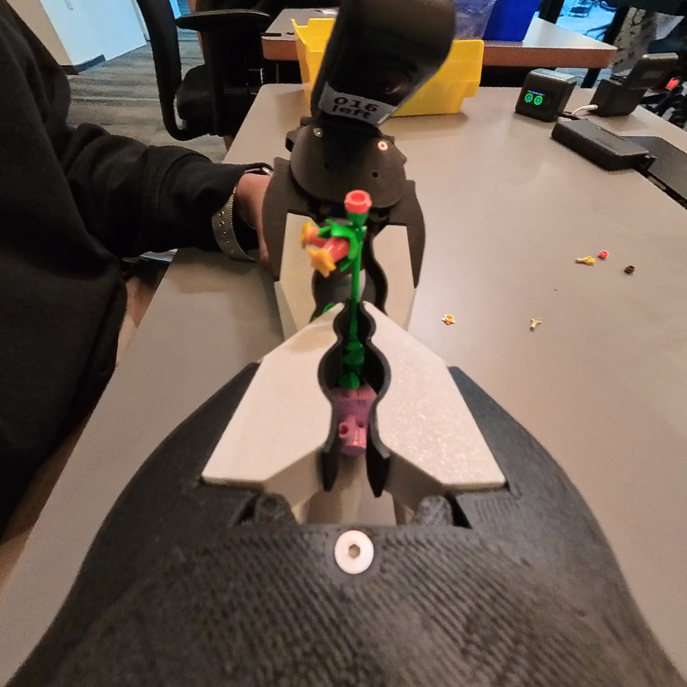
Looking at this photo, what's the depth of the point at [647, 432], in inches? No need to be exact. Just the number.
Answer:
8
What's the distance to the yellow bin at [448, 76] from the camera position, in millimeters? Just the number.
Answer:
502
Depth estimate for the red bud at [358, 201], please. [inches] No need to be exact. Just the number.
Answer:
4
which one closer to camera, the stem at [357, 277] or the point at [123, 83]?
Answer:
stem at [357, 277]
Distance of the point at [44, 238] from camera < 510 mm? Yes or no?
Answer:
Yes.
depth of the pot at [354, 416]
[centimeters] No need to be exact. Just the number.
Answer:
16
